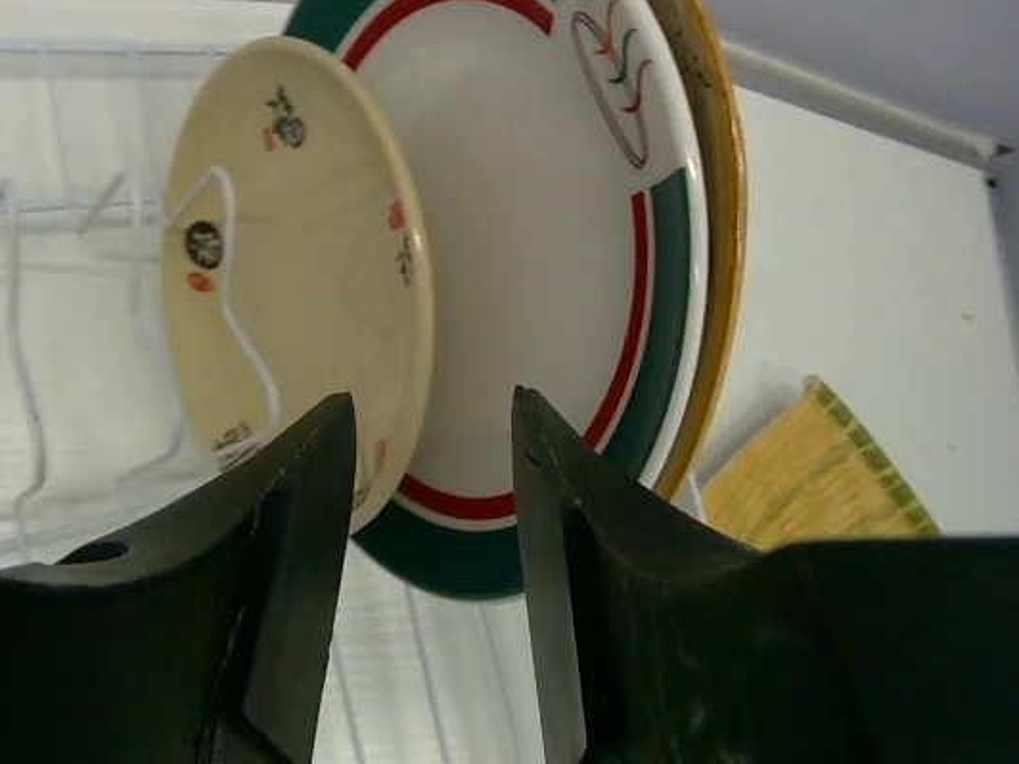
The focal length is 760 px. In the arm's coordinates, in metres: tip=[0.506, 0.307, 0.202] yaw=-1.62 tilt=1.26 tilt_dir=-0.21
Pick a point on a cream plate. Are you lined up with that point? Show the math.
Cream plate: at (508, 46)
Going straight down, the gripper lands at: (260, 495)
Offset right in the picture ≈ 0.024 m
Offset up in the picture ≈ 0.100 m
Picture right, in the arm's axes = (cos(yaw), sin(yaw)) = (cos(-1.62), sin(-1.62)) = (-0.049, -0.999)
Picture up, in the arm's axes = (-sin(yaw), cos(yaw)) = (0.999, -0.049)
Move = offset right × picture right + offset up × picture up = 0.024 × (-0.049, -0.999) + 0.100 × (0.999, -0.049) = (0.099, -0.029) m
Target = tip + move = (0.506, 0.307) + (0.099, -0.029) = (0.605, 0.278) m
Length of the move = √(0.099² + (-0.029)²) = 0.103 m
Lined up (within 0.02 m)? 0.103 ≥ 0.02, so no
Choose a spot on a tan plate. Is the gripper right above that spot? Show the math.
Tan plate: at (299, 238)
Going straight down, the gripper lands at: (260, 495)
Offset right in the picture ≈ -0.014 m, after correcting for the viewing angle (in raw pixels, the point is right of the landing spot)
Offset up in the picture ≈ 0.063 m
Picture right, in the arm's axes = (cos(yaw), sin(yaw)) = (cos(-1.62), sin(-1.62)) = (-0.049, -0.999)
Picture up, in the arm's axes = (-sin(yaw), cos(yaw)) = (0.999, -0.049)
Move = offset right × picture right + offset up × picture up = -0.014 × (-0.049, -0.999) + 0.063 × (0.999, -0.049) = (0.064, 0.011) m
Target = tip + move = (0.506, 0.307) + (0.064, 0.011) = (0.570, 0.318) m
Length of the move = √(0.064² + 0.011²) = 0.065 m
Lined up (within 0.02 m)? 0.065 ≥ 0.02, so no
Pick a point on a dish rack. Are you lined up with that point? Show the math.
Dish rack: at (16, 427)
Going straight down, the gripper lands at: (260, 495)
Offset right in the picture ≈ -0.087 m
Offset up in the picture ≈ 0.019 m
Picture right, in the arm's axes = (cos(yaw), sin(yaw)) = (cos(-1.62), sin(-1.62)) = (-0.049, -0.999)
Picture up, in the arm's axes = (-sin(yaw), cos(yaw)) = (0.999, -0.049)
Move = offset right × picture right + offset up × picture up = -0.087 × (-0.049, -0.999) + 0.019 × (0.999, -0.049) = (0.023, 0.086) m
Target = tip + move = (0.506, 0.307) + (0.023, 0.086) = (0.529, 0.393) m
Length of the move = √(0.023² + 0.086²) = 0.089 m
Lined up (within 0.02 m)? 0.089 ≥ 0.02, so no
